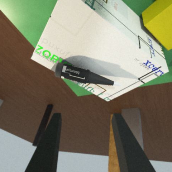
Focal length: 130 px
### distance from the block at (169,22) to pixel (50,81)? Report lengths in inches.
around 61.5 inches

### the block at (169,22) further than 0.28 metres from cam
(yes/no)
no

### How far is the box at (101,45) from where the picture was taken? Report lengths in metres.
around 0.140 metres

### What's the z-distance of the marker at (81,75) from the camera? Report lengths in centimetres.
around 15.9 centimetres

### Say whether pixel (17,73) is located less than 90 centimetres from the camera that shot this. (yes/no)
no

